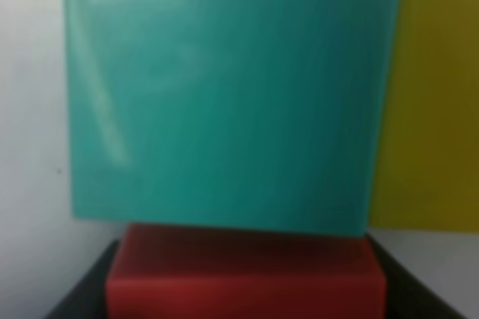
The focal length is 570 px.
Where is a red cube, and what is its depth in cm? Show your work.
Pixel: (244, 284)
Edges: (106, 285), (385, 285)
Span in the image = 385 − 106 = 279 px
Physical span ≈ 4.2 cm
Distance = focal length × physical span / span in the image = 570 × 4.2 / 279 = 8.6 cm
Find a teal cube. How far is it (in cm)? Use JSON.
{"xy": [232, 74], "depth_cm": 7.4}
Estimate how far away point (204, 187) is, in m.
0.078
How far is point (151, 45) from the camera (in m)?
0.073
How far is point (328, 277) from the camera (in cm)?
8.5
